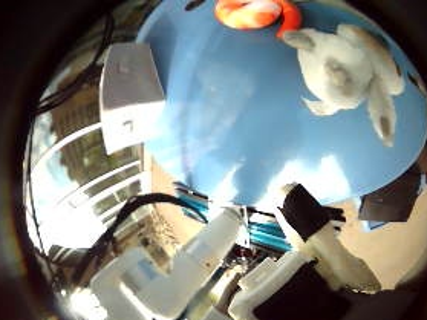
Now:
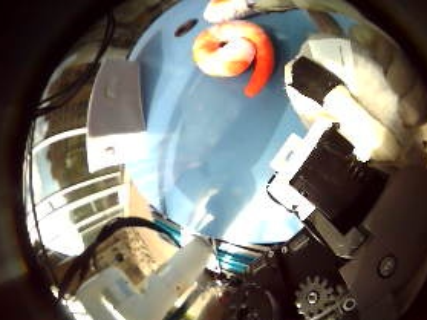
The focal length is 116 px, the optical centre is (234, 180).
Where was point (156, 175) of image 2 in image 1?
[180, 148]
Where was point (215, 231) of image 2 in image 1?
[248, 199]
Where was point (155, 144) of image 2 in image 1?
[177, 113]
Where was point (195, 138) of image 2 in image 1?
[223, 94]
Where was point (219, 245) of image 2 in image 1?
[250, 216]
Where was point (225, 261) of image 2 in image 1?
[256, 233]
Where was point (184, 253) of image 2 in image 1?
[213, 226]
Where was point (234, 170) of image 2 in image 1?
[273, 122]
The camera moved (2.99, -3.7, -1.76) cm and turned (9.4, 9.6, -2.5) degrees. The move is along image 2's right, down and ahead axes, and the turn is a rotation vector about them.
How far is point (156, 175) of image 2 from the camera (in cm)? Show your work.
In image 1: (180, 148)
Lens distortion: too large to triangulate
Depth ≈ 27.2 cm
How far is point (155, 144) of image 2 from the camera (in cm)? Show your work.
In image 1: (177, 113)
Lens distortion: too large to triangulate
Depth ≈ 24.4 cm
